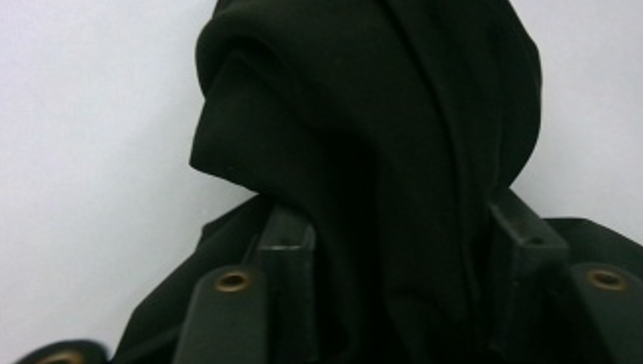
Input: depth of the cloth at (374, 122)
Output: 0.081 m
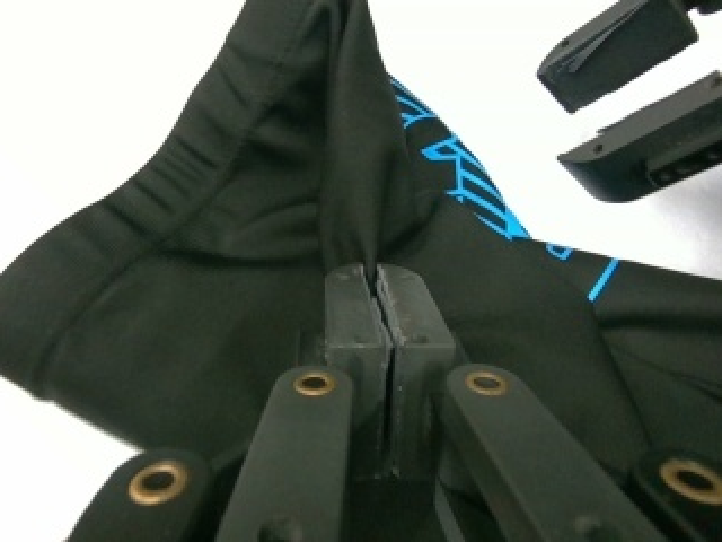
Input: depth of the black garment at (224, 281)
Output: 0.160 m
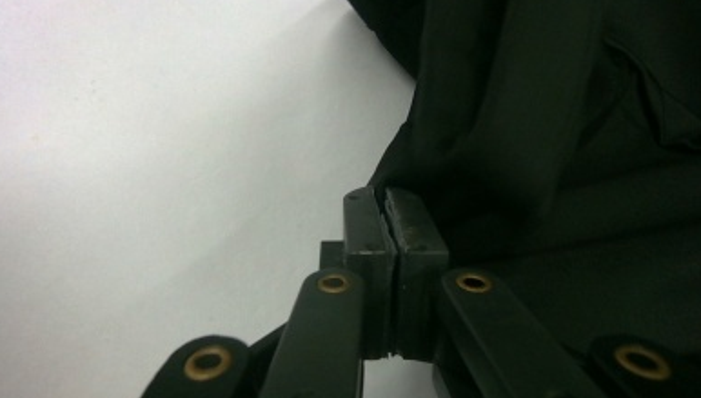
Input: depth of the spot at (625, 293)
Output: 0.134 m
